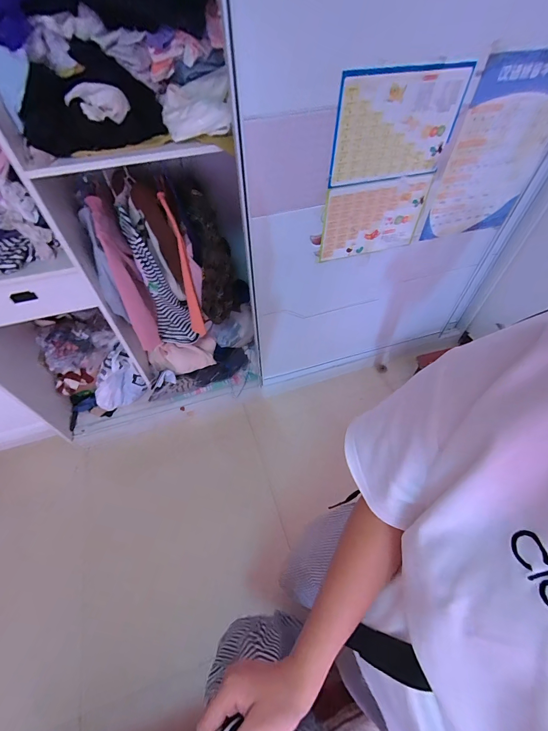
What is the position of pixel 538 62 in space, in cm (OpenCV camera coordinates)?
(69.6, -79.6, 81.9)

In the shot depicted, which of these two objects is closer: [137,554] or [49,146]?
[49,146]

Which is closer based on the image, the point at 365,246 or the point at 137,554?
the point at 365,246

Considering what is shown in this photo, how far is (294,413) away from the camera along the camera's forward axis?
181.1cm

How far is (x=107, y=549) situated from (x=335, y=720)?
54.68 inches

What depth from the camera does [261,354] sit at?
1529mm

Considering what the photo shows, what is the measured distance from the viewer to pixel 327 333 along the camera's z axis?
150.8 cm

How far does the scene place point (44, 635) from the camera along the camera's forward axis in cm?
141.8

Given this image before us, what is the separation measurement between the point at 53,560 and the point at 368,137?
7.641ft

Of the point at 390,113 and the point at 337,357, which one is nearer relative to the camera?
the point at 390,113

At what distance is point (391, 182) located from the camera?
3.266ft

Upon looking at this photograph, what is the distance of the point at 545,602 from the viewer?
0.568 feet

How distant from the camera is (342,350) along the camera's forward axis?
164.1 cm

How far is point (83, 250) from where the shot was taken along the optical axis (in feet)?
3.391

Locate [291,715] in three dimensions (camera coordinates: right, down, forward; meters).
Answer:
(0.016, 0.335, 0.298)

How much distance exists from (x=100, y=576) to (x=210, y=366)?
1.155 metres

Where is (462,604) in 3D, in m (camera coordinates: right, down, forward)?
(0.132, 0.167, 0.217)

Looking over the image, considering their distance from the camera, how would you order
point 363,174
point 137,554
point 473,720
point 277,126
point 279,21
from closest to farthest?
point 473,720, point 279,21, point 277,126, point 363,174, point 137,554

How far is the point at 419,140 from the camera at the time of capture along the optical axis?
3.010ft

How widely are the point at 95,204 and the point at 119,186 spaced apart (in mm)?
200

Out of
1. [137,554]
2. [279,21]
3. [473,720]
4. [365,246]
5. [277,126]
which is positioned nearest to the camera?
[473,720]

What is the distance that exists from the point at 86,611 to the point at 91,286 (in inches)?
55.78

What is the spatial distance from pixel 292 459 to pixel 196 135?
5.100 ft
